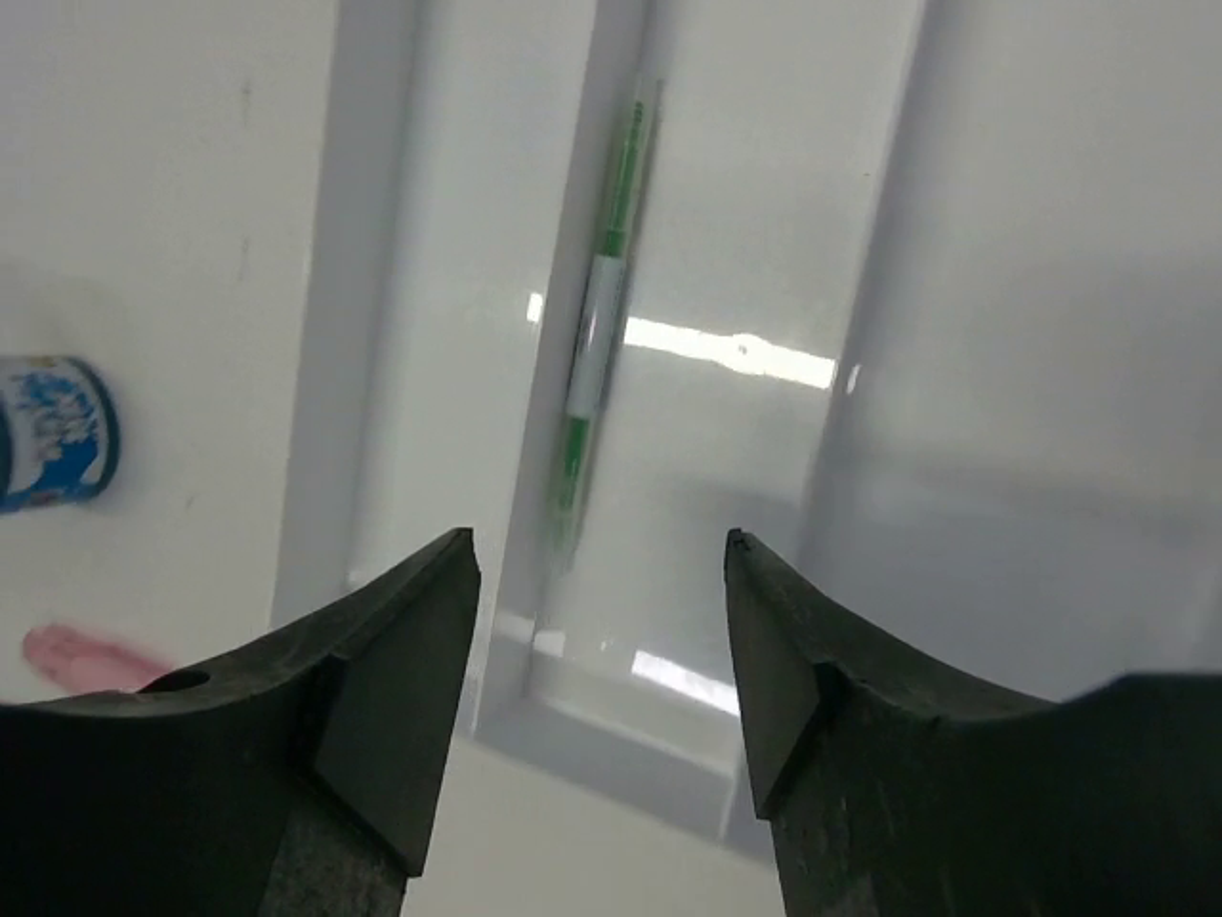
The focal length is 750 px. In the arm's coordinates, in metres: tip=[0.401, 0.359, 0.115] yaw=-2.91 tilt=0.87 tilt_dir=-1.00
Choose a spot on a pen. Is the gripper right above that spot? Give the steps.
Pen: pixel (604, 287)
Where the gripper would land: (705, 502)
Gap right in the image ≈ -0.029 m
Gap up in the image ≈ 0.063 m
Image right, in the arm's axes = (cos(yaw), sin(yaw)) = (cos(-2.91), sin(-2.91)) = (-0.973, -0.230)
Image up, in the arm's axes = (-sin(yaw), cos(yaw)) = (0.230, -0.973)
Move = gap right × image right + gap up × image up = -0.029 × (-0.973, -0.230) + 0.063 × (0.230, -0.973) = (0.043, -0.055) m
New position = tip + move = (0.401, 0.359) + (0.043, -0.055) = (0.444, 0.304) m
Length of the move = √(0.043² + (-0.055)²) = 0.070 m
Lined up (within 0.02 m)? 0.070 ≥ 0.02, so no
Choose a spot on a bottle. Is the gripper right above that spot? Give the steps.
Bottle: pixel (58, 411)
Where the gripper would land: (705, 502)
Gap right in the image ≈ -0.254 m
Gap up in the image ≈ 0.025 m
Image right, in the arm's axes = (cos(yaw), sin(yaw)) = (cos(-2.91), sin(-2.91)) = (-0.973, -0.230)
Image up, in the arm's axes = (-sin(yaw), cos(yaw)) = (0.230, -0.973)
Move = gap right × image right + gap up × image up = -0.254 × (-0.973, -0.230) + 0.025 × (0.230, -0.973) = (0.253, 0.034) m
New position = tip + move = (0.401, 0.359) + (0.253, 0.034) = (0.654, 0.393) m
Length of the move = √(0.253² + 0.034²) = 0.255 m
Lined up (within 0.02 m)? 0.255 ≥ 0.02, so no
